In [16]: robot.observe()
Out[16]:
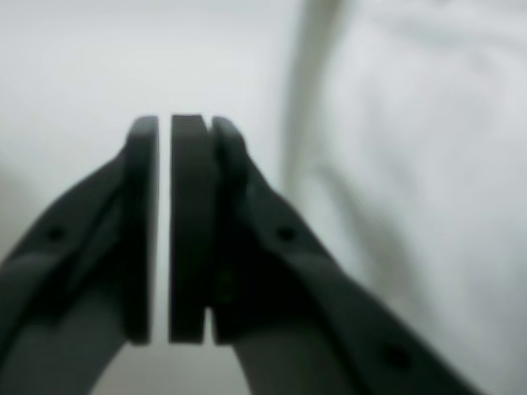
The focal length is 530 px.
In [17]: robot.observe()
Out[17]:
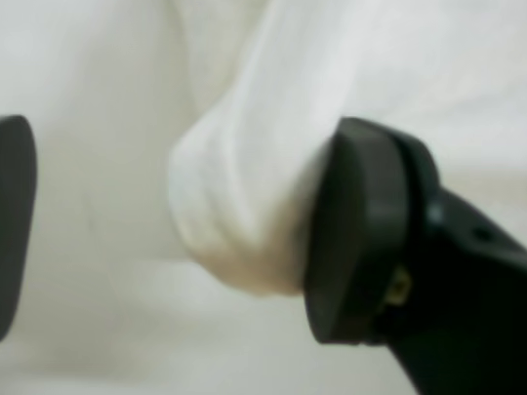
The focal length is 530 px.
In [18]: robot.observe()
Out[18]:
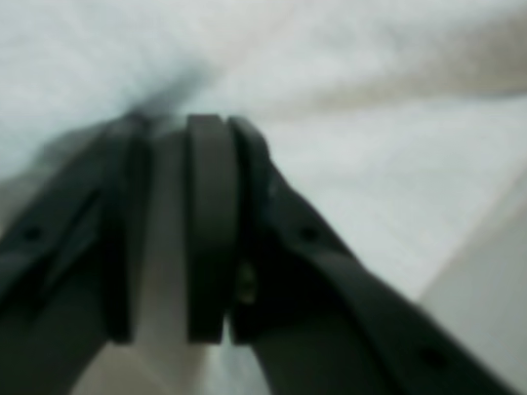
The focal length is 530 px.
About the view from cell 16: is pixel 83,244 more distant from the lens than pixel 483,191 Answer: No.
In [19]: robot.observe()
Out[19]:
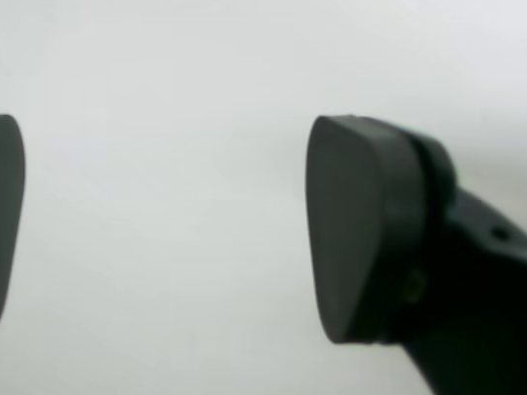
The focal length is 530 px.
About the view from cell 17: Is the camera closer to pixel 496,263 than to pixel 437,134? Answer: Yes.
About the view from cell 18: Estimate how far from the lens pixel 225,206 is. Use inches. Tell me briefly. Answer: The camera sees pixel 225,206 at a depth of 3.5 in.
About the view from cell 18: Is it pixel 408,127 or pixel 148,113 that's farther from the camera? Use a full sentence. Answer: Between pixel 148,113 and pixel 408,127, the one that lies farther from the camera is pixel 408,127.
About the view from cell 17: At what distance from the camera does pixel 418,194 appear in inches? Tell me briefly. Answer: Pixel 418,194 has a depth from the camera of 3.3 in.
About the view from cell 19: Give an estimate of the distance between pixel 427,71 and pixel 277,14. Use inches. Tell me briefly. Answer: The 3D distance between pixel 427,71 and pixel 277,14 comes to 4.1 in.
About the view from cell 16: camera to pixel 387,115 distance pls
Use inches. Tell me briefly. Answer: Judging by eye, pixel 387,115 is 10.8 in from the camera.
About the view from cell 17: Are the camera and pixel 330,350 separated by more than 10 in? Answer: No.
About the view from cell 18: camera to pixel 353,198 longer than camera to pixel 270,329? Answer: Yes.
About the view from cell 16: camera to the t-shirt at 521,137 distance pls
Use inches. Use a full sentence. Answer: Relative to the camera, the t-shirt at 521,137 sits at a depth of 10.7 in.
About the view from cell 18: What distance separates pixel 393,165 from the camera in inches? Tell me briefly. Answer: The camera sees pixel 393,165 at a depth of 5.2 in.
